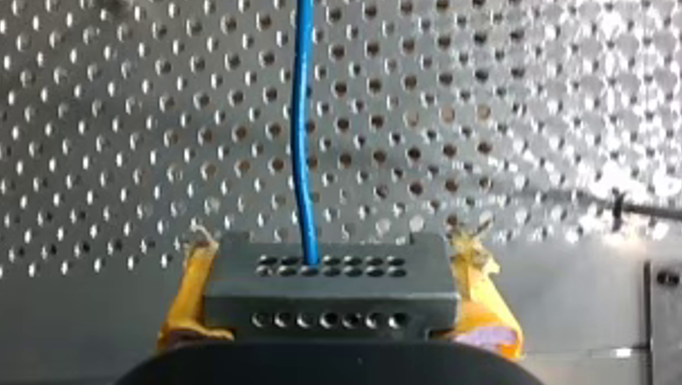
Query: how far away is the spot at pixel (48, 352) from the camera in this shot
Answer in m. Digits only.
Result: 0.425
Query: Report the point-to-point distance between the spot at pixel (667, 255) and the spot at pixel (674, 133). Answer in m. Digits only.
Result: 0.071
Query: How far away from the viewer does the spot at pixel (320, 55) sit (m)? Digits only.
Result: 0.407
Query: Need depth of the spot at pixel (674, 133) from the camera. Answer in m. Digits only.
Result: 0.404
Query: What's the range from the camera to the spot at pixel (379, 201) (m)? Digits only.
Result: 0.413
Query: What's the distance to the spot at pixel (658, 176) from the camera position (m)? Digits only.
Result: 0.405
